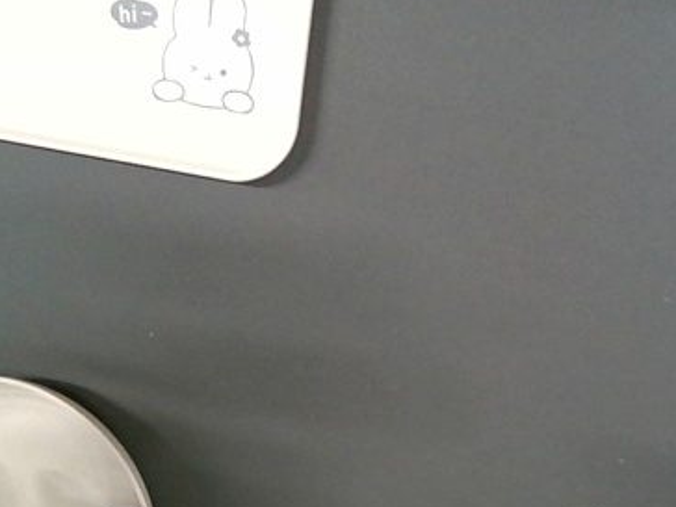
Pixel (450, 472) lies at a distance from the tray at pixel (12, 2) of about 366 millimetres.
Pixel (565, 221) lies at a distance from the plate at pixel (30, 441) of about 361 millimetres.
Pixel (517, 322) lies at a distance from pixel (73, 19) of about 298 millimetres.
